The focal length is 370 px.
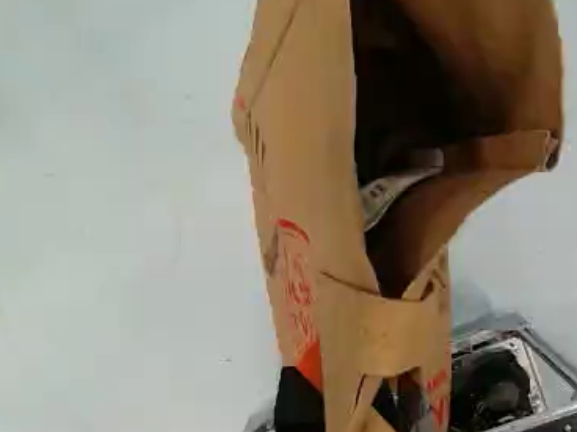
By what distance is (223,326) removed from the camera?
0.749 metres

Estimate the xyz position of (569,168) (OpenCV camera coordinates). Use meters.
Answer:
(0.488, -0.086, 0.625)

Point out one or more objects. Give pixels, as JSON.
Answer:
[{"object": "bag", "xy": [306, 202]}]

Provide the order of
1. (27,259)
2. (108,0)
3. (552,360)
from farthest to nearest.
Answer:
(27,259), (108,0), (552,360)

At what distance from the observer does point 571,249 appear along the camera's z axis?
0.636m

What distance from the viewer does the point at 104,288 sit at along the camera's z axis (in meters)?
0.776

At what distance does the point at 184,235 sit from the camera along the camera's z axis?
739 mm

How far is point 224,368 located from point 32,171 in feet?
1.677

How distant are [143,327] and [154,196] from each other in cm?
26.8

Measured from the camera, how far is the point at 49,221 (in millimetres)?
774

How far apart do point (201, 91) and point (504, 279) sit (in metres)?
0.636

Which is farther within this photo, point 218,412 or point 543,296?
point 218,412

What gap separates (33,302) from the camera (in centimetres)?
80.0

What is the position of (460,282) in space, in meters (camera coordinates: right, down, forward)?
(0.327, 0.124, 0.673)

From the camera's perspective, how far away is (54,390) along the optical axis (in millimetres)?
822

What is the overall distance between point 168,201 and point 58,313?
0.342 metres

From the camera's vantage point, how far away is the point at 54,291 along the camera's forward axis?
2.599 ft

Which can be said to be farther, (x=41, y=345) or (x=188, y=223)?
(x=41, y=345)
